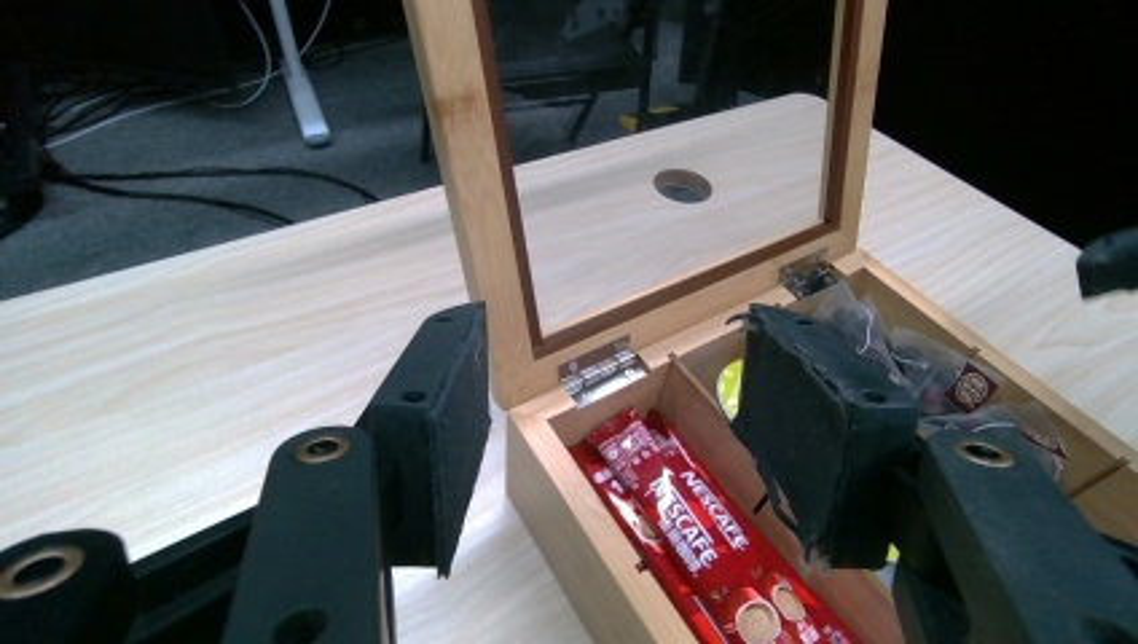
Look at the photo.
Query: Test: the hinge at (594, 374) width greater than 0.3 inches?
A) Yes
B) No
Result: A
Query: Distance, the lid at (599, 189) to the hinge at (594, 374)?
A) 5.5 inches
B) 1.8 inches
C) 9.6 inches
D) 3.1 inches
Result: D
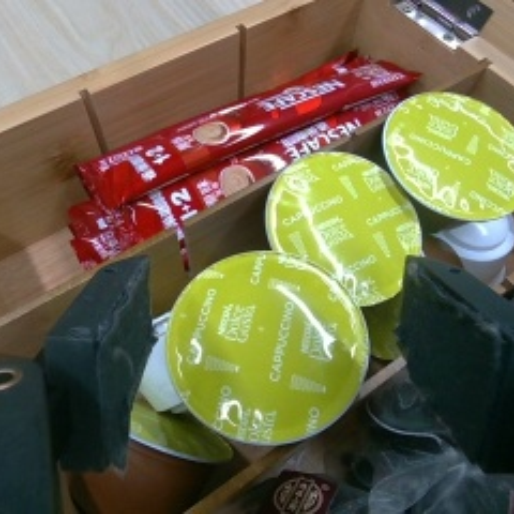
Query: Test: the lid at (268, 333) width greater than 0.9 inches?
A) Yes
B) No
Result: A
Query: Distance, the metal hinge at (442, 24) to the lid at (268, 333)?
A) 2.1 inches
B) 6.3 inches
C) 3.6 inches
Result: B
